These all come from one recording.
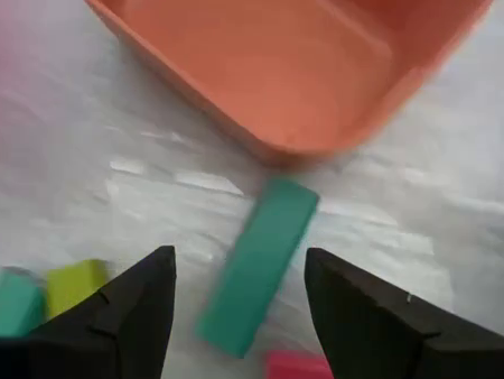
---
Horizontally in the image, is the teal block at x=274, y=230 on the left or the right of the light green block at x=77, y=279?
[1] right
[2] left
1
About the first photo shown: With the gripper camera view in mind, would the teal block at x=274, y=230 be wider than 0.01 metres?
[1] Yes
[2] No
1
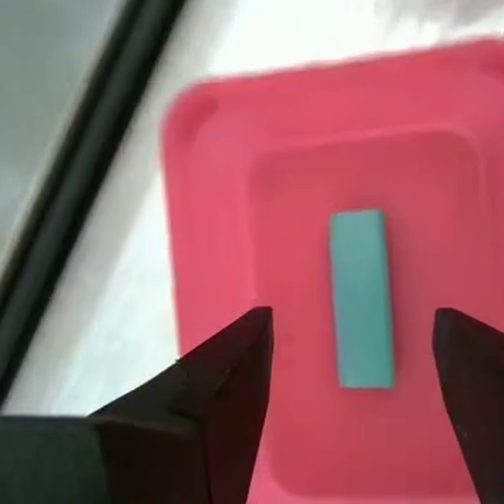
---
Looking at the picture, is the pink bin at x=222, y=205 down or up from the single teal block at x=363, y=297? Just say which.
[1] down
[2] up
2
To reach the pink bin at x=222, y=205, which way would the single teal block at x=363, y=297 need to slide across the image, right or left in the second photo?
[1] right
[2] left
2
